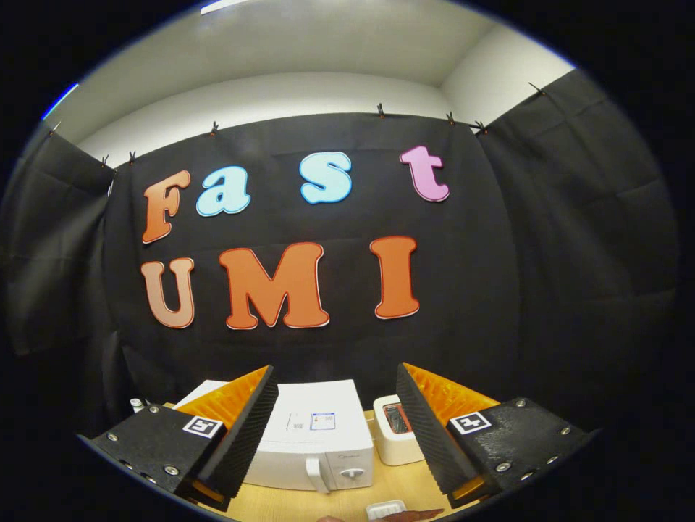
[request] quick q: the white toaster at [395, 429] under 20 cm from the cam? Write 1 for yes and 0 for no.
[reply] 0
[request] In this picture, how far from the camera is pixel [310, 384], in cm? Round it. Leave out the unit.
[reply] 48
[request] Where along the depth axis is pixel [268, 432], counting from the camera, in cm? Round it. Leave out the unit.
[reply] 28
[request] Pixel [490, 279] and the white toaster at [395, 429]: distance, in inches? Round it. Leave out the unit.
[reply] 27
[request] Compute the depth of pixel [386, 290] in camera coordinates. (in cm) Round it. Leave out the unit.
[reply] 75
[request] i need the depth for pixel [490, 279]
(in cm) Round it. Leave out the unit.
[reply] 78
